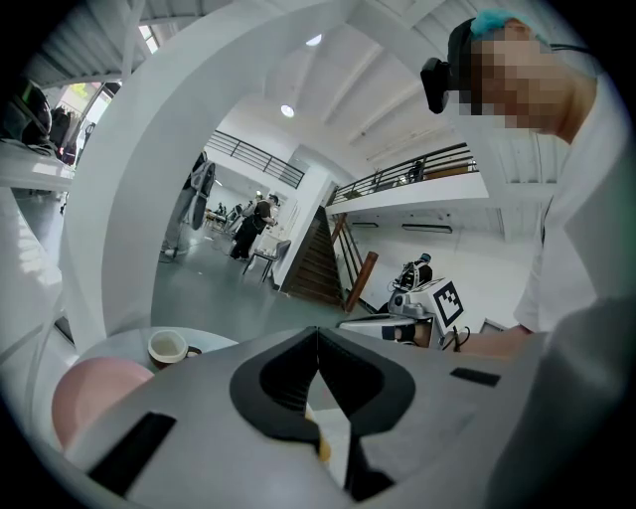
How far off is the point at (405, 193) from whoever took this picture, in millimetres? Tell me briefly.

Along the camera's viewing axis, the point at (405, 193) is 2561 mm out.

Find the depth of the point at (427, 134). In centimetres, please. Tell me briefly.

The point at (427, 134) has a depth from the camera of 327.3 cm.

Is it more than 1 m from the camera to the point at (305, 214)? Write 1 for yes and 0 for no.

1

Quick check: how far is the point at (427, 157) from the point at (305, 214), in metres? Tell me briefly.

Going straight from the point at (427, 157) to the point at (305, 214) covers 2.805 m.

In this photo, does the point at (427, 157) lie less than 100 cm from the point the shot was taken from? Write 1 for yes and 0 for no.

0

